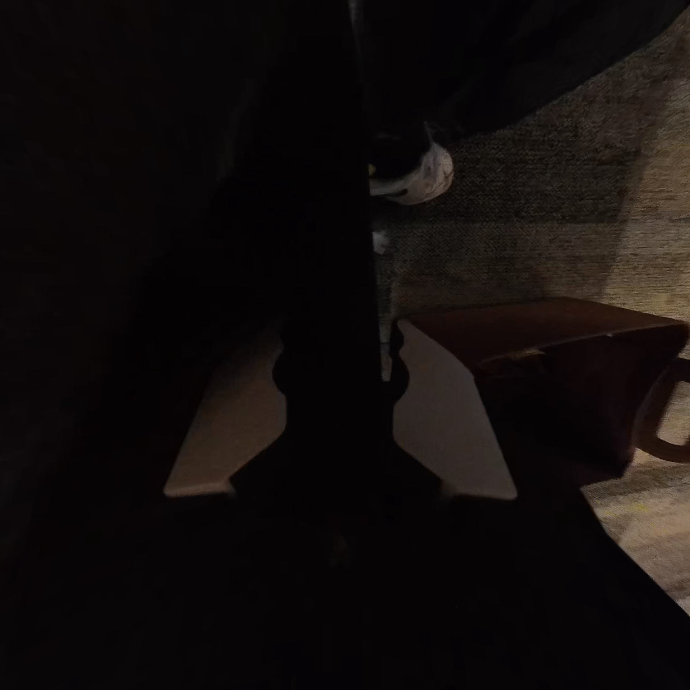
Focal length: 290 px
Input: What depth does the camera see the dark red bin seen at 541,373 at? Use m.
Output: 0.737
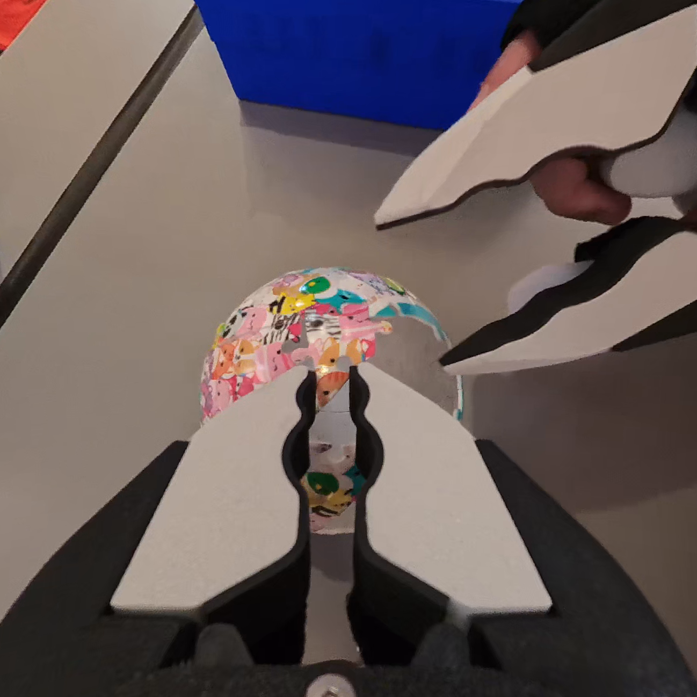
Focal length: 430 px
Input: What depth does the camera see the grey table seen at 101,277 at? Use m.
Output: 0.341
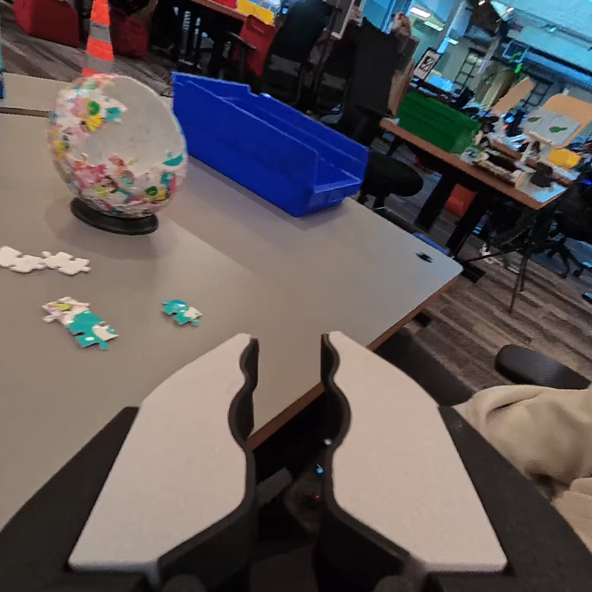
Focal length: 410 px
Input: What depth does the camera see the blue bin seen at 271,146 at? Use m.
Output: 0.652
